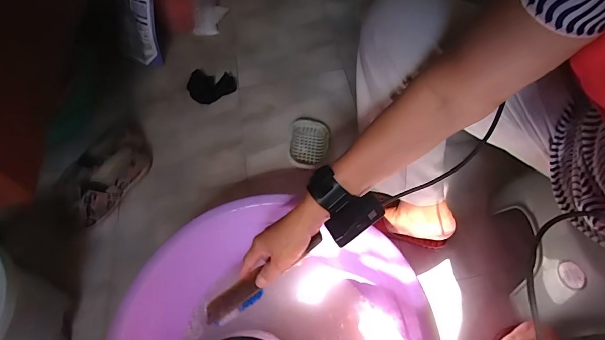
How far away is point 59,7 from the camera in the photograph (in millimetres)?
897

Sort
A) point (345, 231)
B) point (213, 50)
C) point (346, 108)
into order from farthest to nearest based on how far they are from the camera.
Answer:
point (213, 50), point (346, 108), point (345, 231)

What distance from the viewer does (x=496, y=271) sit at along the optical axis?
699mm

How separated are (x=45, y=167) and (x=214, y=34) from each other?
1.948 ft

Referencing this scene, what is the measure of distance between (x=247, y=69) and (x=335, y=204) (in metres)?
0.655

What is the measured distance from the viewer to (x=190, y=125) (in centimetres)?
87.7

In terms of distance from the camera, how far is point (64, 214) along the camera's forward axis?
757 mm

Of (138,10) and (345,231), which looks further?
(138,10)

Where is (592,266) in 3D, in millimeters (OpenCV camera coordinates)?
(394, 131, 469)

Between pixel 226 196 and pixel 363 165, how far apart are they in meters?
0.452

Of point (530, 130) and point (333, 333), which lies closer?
point (530, 130)

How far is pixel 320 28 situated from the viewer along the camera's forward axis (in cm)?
102.2

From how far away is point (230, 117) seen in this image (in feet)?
2.919

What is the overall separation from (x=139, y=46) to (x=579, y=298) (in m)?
1.150

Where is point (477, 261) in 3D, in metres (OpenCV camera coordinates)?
(0.345, 0.181, 0.681)

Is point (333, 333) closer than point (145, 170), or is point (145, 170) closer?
point (333, 333)

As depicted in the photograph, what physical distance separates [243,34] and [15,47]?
561 millimetres

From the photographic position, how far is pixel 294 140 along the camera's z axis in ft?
2.644

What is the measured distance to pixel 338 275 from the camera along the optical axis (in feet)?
2.110

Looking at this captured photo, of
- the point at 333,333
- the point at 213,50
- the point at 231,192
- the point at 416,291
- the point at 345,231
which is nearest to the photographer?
the point at 345,231

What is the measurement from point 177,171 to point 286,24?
1.840 ft

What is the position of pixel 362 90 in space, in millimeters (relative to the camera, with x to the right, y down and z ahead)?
(89, -118, 514)

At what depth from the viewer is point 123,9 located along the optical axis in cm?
93.4
